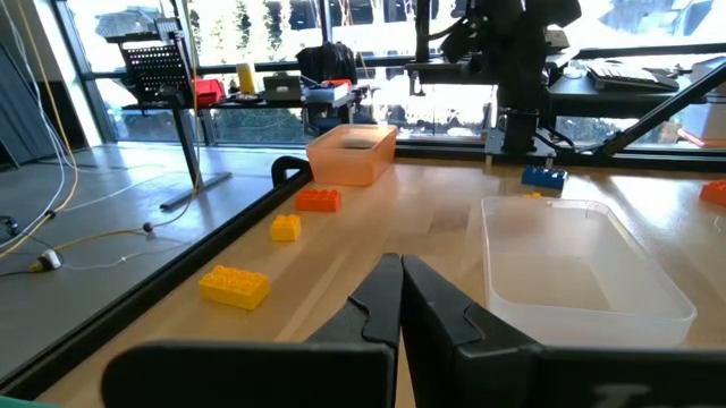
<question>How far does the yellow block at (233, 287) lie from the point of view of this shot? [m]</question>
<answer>0.363</answer>
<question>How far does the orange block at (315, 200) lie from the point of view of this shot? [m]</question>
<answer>0.564</answer>
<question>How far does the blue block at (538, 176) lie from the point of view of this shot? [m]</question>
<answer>0.612</answer>
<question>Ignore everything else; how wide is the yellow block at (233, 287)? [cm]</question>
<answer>3.5</answer>
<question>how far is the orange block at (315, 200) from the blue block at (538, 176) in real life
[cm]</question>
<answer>37.0</answer>
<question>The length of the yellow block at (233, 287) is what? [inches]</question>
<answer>2.7</answer>
